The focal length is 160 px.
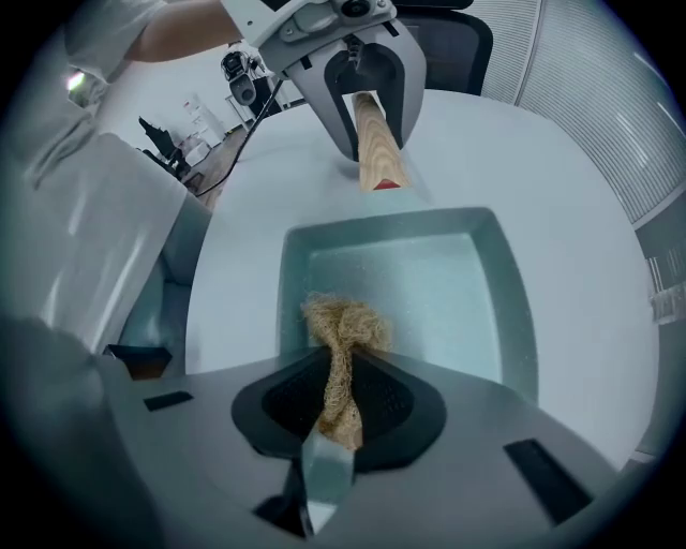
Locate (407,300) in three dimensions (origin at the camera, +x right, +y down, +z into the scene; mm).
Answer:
(48, 21, 118)

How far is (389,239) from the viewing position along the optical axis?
0.433 feet

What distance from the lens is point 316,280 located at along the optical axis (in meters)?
0.137

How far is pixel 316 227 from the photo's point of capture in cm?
12.1

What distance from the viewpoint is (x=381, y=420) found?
0.066 metres

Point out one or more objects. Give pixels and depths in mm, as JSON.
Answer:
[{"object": "tan fibre scrubber", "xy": [344, 321], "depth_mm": 110}]

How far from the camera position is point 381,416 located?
0.218 feet

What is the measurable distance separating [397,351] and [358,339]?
3.0 centimetres

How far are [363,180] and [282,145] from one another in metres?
0.225

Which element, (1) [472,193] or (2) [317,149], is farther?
(2) [317,149]

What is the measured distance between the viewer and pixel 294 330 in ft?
0.382

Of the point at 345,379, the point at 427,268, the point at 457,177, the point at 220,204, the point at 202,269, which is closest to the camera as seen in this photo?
the point at 345,379

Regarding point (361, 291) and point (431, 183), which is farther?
point (431, 183)

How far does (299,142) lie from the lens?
0.727 ft

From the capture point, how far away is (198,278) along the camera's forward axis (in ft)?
0.577

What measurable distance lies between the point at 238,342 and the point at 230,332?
0.015 m

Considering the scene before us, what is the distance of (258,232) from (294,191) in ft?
0.216

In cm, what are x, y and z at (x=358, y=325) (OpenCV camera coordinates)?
(0.9, 3.6, 10.8)
